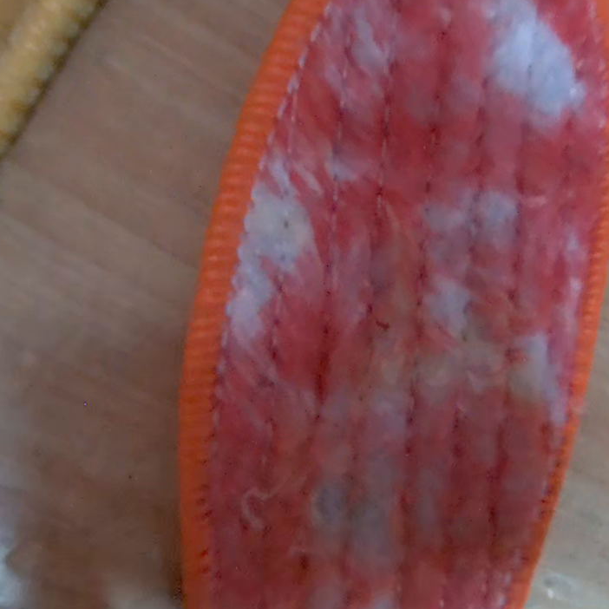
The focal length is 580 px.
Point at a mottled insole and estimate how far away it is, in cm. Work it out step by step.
Pixel: (409, 240)
Endpoints: (190, 336), (577, 407)
Size in pixels = sqrt((577 - 190)^2 + (407 - 336)^2) = 393 px
Physical size ≈ 7.0 cm
Depth = focal length * physical size / size in pixels = 580 * 7.0 / 393 = 10.3 cm
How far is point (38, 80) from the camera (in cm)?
8.4
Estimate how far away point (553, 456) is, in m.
0.107
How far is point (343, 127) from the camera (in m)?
0.093
